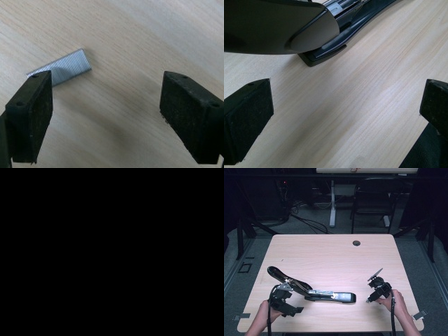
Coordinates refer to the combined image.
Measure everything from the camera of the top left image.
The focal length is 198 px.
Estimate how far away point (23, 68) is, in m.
0.118
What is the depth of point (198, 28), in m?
0.113
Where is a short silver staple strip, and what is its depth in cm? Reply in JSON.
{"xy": [67, 67], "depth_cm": 11.4}
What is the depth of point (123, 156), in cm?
12.3
